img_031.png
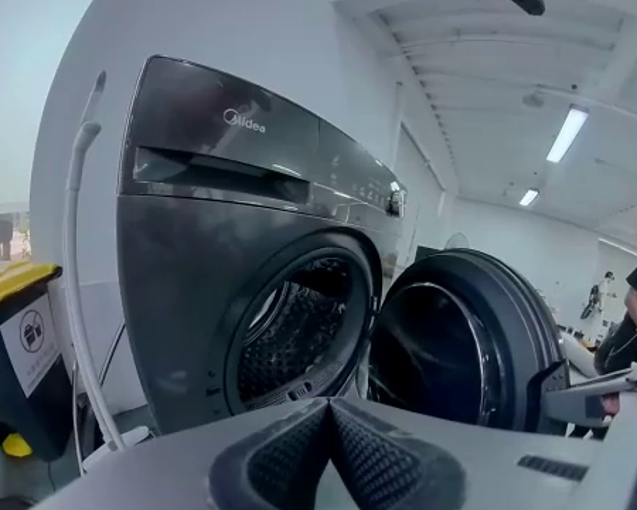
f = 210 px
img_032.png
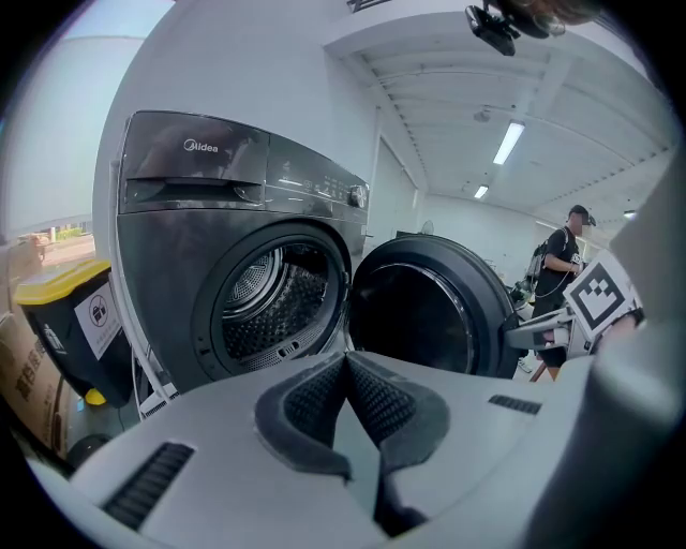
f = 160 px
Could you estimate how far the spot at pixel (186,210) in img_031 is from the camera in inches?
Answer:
About 7.1 inches
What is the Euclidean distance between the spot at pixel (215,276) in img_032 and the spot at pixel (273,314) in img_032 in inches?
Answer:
About 22.7 inches
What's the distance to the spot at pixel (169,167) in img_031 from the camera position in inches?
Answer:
About 6.6 inches
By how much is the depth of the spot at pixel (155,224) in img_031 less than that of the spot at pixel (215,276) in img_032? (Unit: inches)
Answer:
2.0 inches
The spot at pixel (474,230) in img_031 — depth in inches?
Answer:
About 198.2 inches
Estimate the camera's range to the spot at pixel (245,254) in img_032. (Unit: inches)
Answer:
About 9.9 inches
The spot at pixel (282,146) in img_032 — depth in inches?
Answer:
About 8.8 inches
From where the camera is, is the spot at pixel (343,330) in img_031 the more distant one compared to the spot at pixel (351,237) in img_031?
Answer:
Yes
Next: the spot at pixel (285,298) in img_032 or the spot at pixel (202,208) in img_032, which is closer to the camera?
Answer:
The spot at pixel (202,208) in img_032
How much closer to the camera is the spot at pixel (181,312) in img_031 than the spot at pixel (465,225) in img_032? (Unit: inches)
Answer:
176.4 inches
